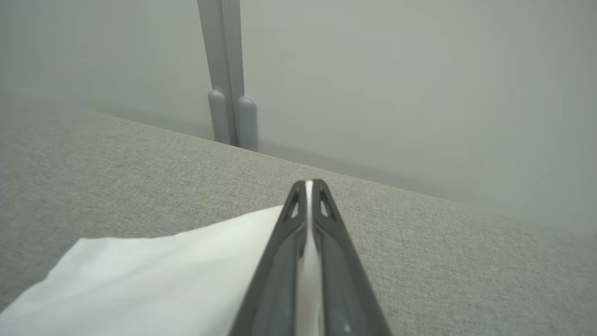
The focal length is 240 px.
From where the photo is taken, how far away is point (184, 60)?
1.480 feet

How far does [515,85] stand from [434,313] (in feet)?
1.289

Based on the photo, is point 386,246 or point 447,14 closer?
point 386,246

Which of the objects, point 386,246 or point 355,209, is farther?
point 355,209

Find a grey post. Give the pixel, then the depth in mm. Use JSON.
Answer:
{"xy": [226, 69], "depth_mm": 448}

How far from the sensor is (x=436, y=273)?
0.185m

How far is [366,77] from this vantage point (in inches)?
15.85

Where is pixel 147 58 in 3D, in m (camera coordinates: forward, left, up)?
(0.464, 0.301, 0.217)

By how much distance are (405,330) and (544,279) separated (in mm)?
157

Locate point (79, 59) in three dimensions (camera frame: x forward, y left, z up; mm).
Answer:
(494, 475, 235)

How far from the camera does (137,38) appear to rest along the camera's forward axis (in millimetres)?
437

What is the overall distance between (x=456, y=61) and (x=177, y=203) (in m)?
0.425

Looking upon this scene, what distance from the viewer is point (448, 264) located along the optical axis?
0.192 m

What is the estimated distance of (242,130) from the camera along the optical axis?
1.762ft

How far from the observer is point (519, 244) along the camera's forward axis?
0.223 meters

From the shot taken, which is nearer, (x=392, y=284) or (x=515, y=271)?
(x=392, y=284)

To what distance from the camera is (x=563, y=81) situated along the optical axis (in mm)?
338

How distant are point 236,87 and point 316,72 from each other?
16.5 centimetres
